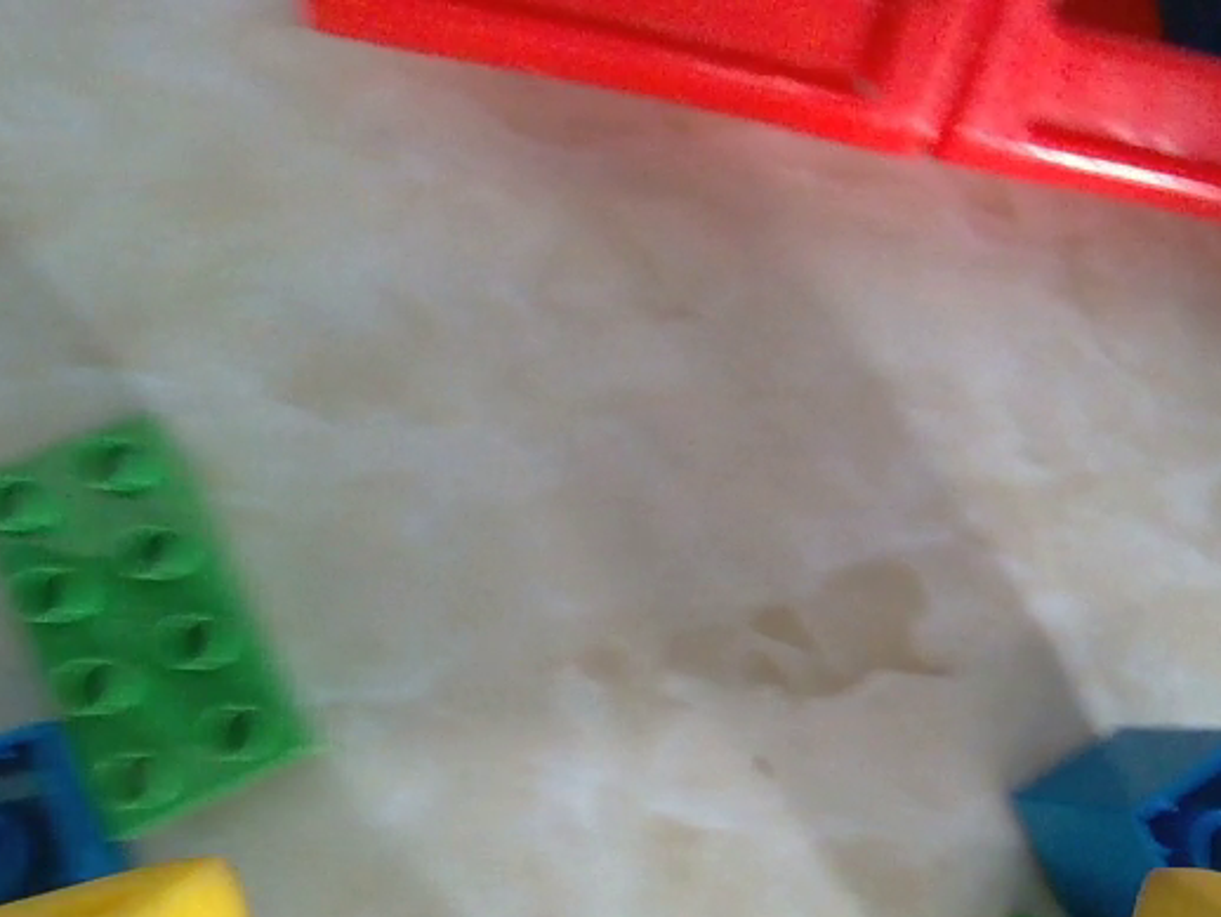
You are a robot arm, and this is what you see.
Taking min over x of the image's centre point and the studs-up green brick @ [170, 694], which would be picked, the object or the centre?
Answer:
the object
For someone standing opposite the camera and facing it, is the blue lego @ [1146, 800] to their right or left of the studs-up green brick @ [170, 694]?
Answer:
left
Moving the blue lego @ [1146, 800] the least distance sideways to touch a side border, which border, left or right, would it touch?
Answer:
right
